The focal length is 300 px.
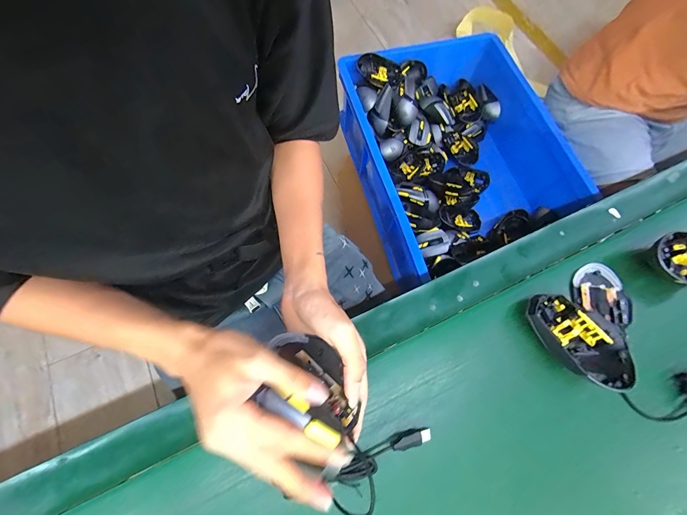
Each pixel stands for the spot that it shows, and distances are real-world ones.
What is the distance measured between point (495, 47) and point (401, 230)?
0.612 m

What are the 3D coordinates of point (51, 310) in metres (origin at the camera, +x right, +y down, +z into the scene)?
(-0.265, 0.048, 0.274)

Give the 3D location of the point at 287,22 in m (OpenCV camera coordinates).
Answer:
(-0.041, -0.171, 0.220)

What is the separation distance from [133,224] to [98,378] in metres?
1.053

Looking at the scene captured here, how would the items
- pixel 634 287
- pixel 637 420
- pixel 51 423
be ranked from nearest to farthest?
1. pixel 637 420
2. pixel 634 287
3. pixel 51 423

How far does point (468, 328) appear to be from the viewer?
37.9 centimetres

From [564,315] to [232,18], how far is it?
445 millimetres

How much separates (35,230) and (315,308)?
0.212m

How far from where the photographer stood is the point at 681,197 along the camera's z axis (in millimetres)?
453

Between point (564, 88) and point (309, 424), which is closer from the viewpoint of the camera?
point (309, 424)

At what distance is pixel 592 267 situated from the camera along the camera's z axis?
0.403m

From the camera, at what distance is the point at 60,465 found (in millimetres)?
309

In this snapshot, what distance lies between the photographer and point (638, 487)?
0.325 meters

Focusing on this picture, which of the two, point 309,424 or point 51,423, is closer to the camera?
point 309,424

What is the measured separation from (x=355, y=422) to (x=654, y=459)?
1.130ft

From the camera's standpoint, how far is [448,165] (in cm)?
81.6

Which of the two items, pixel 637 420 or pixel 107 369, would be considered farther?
pixel 107 369

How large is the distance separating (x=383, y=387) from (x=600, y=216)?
1.320 ft

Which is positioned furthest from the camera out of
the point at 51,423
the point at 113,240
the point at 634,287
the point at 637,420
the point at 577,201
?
the point at 51,423

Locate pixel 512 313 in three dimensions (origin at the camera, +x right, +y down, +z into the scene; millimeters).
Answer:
(218, 72, 389)

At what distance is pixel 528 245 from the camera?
1.341ft

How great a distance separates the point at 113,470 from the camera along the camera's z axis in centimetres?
31.4

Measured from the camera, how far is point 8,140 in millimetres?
170
